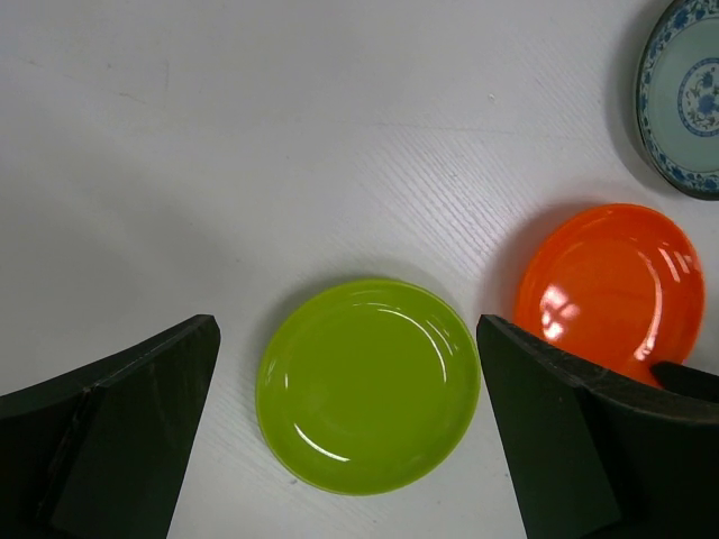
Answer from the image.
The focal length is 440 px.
The lime green plate located at (x=367, y=381) or the orange plate located at (x=612, y=285): which one is nearer the fingertips? -> the lime green plate
